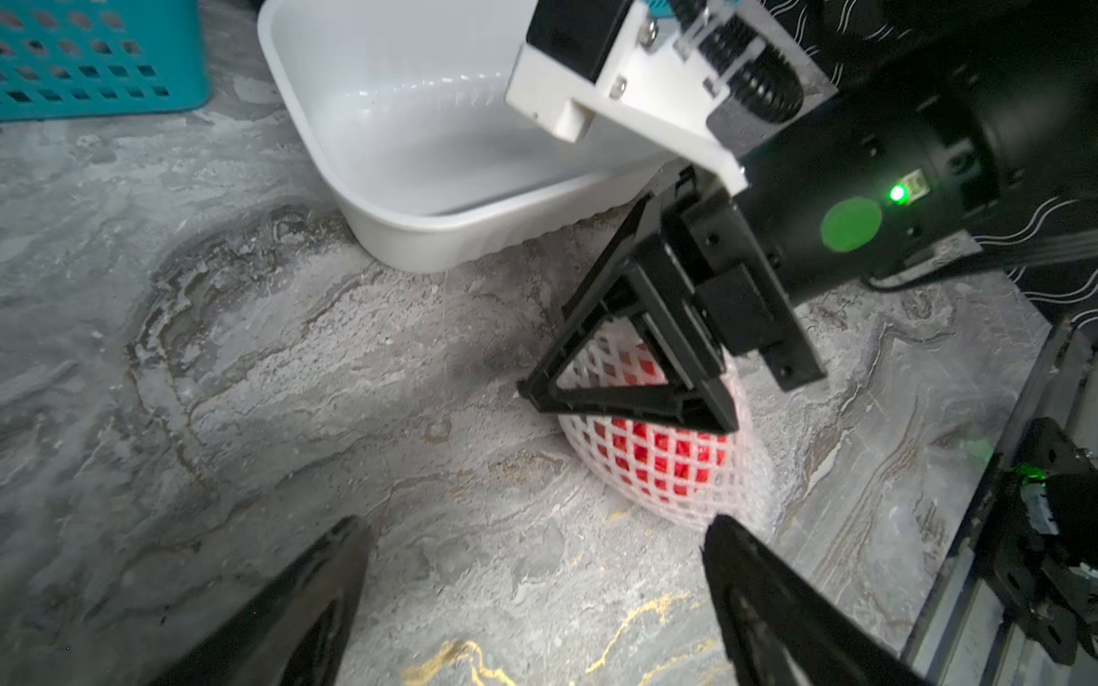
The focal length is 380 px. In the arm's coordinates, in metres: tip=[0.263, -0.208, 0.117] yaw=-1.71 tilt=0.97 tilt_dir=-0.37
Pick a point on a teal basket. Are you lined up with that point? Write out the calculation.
Teal basket: pixel (93, 58)
Spot straight below the gripper: (474, 536)
Gap right in the image ≈ -0.197 m
Gap up in the image ≈ 0.186 m
Image right, in the arm's axes = (cos(yaw), sin(yaw)) = (cos(-1.71), sin(-1.71)) = (-0.139, -0.990)
Image up, in the arm's axes = (-sin(yaw), cos(yaw)) = (0.990, -0.139)
Move = gap right × image right + gap up × image up = -0.197 × (-0.139, -0.990) + 0.186 × (0.990, -0.139) = (0.212, 0.169) m
Target = tip + move = (0.263, -0.208) + (0.212, 0.169) = (0.475, -0.039) m
Length of the move = √(0.212² + 0.169²) = 0.271 m
Lined up (within 0.02 m)? 0.271 ≥ 0.02, so no
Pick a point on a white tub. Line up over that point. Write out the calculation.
White tub: pixel (452, 179)
Spot straight below the gripper: (474, 536)
Gap right in the image ≈ -0.031 m
Gap up in the image ≈ 0.202 m
Image right, in the arm's axes = (cos(yaw), sin(yaw)) = (cos(-1.71), sin(-1.71)) = (-0.139, -0.990)
Image up, in the arm's axes = (-sin(yaw), cos(yaw)) = (0.990, -0.139)
Move = gap right × image right + gap up × image up = -0.031 × (-0.139, -0.990) + 0.202 × (0.990, -0.139) = (0.204, 0.003) m
Target = tip + move = (0.263, -0.208) + (0.204, 0.003) = (0.467, -0.205) m
Length of the move = √(0.204² + 0.003²) = 0.204 m
Lined up before the move (within 0.02 m)? 0.204 ≥ 0.02, so no
